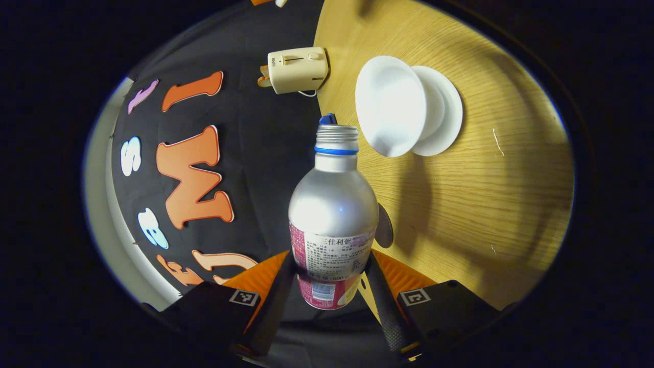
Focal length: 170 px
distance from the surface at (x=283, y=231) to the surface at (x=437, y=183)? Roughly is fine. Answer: About 20 inches, straight-line.
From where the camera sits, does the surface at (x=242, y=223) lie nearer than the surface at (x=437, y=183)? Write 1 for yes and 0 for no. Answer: 0
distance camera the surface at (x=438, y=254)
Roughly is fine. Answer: 6 inches or so.
